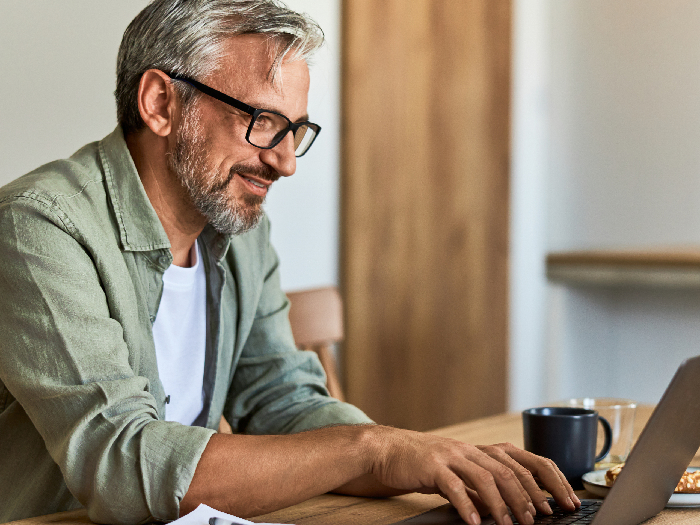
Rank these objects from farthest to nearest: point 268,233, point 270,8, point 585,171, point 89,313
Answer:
1. point 585,171
2. point 268,233
3. point 270,8
4. point 89,313

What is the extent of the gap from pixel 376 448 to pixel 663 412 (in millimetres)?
295

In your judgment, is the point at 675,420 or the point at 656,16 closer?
the point at 675,420

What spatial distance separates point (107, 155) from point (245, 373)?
0.36m

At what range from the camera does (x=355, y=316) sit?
11.2 ft

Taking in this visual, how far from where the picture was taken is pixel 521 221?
3625 millimetres

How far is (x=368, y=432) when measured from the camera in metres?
1.14

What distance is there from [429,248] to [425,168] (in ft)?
0.79

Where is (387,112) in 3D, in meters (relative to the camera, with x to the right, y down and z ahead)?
(0.11, -0.43, 3.40)

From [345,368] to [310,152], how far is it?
0.66 m

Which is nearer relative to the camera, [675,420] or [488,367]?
[675,420]

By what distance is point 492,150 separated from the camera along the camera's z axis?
357 centimetres

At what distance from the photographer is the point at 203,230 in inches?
59.8

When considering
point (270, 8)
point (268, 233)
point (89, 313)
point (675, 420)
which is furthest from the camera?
point (268, 233)

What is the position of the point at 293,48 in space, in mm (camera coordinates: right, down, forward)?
(-65, -247, 1383)

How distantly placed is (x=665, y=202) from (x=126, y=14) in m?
1.87

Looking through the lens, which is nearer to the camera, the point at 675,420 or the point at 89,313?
the point at 675,420

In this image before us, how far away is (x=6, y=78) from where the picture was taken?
2407mm

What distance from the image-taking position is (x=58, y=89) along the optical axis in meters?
2.53

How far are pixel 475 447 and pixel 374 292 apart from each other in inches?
92.2

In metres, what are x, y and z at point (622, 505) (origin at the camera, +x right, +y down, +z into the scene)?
(0.23, 0.20, 0.97)

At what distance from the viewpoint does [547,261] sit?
3.62m

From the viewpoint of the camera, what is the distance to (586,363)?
371 centimetres
